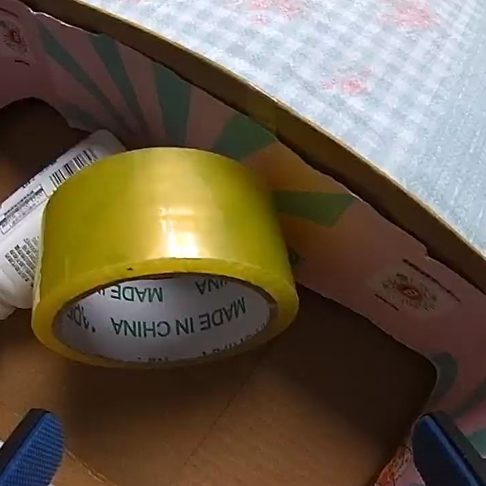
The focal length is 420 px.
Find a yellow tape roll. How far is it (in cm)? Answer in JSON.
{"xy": [164, 251], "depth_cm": 10.8}
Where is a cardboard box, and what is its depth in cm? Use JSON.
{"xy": [221, 474], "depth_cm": 18.9}
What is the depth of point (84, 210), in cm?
11.6
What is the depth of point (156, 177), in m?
0.116
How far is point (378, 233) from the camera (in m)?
0.127
